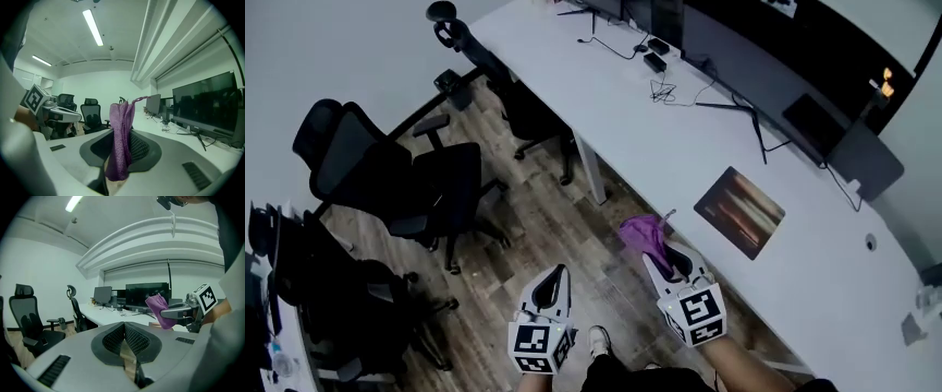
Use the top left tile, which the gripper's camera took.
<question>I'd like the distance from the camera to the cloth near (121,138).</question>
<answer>Around 3.5 in.</answer>
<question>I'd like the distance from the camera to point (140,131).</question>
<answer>Around 3.3 in.</answer>
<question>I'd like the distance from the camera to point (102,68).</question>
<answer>Around 97.1 in.</answer>
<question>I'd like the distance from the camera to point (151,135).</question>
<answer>Around 2.7 in.</answer>
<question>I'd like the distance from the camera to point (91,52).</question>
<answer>Around 83.8 in.</answer>
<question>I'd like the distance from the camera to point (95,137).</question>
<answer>Around 2.6 in.</answer>
